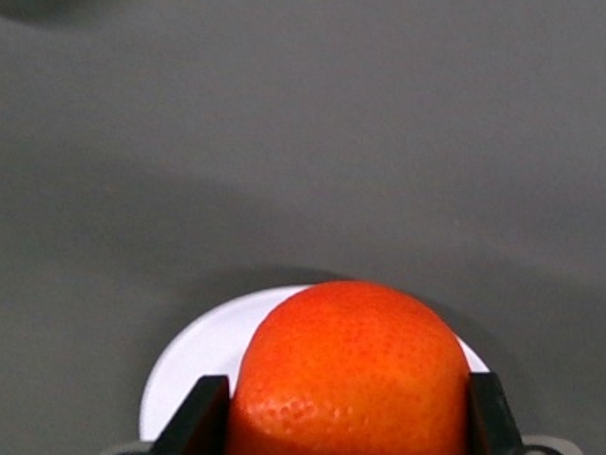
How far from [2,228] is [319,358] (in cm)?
31.2

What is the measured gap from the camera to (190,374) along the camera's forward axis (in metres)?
0.382

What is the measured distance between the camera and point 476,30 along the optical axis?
1.007 ft

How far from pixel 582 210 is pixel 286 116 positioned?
0.561ft

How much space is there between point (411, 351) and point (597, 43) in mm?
230

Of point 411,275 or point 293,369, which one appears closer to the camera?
point 293,369

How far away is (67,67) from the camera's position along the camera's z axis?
35.2cm

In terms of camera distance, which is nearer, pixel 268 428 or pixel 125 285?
pixel 268 428

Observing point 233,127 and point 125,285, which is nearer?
point 233,127

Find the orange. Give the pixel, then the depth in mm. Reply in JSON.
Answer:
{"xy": [345, 426], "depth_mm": 137}

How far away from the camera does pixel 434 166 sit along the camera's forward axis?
338mm

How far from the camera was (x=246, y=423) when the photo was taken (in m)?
0.147

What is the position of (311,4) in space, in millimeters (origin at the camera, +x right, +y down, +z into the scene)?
(4, -114, 317)

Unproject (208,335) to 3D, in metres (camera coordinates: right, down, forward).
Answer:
(-0.052, 0.060, 0.368)

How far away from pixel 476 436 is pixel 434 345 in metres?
0.024

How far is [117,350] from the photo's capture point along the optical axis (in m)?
0.419

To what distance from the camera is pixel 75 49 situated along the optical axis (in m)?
0.347

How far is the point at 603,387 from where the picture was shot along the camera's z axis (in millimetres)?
371
